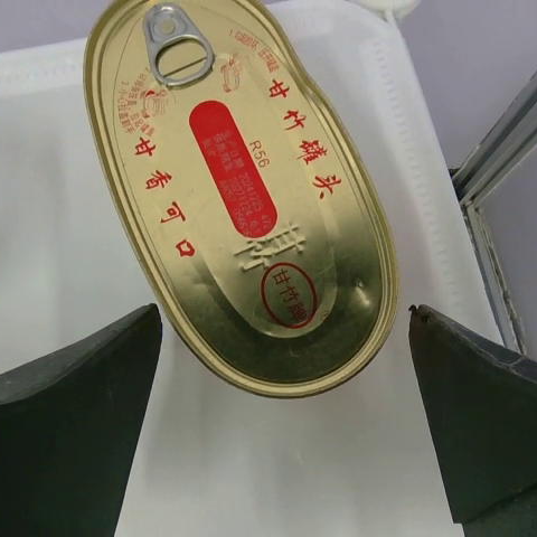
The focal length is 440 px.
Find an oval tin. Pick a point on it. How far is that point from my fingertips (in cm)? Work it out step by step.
Where the fingertips would meet: pixel (283, 319), depth ≈ 14.9 cm
Oval tin: pixel (247, 201), depth ≈ 13.5 cm
Ahead = object depth - fingertip depth = 13.5 - 14.9 = -1.4 cm
Right of the fingertips ≈ -1.1 cm
Down from the fingertips ≈ -3.8 cm
Total distance = √(ahead² + right² + down²) = √((-1.4)² + (-1.1)² + (-3.8)²) = 4.2 cm
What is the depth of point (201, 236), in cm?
13.3
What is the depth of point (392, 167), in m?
0.17
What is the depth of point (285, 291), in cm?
12.8
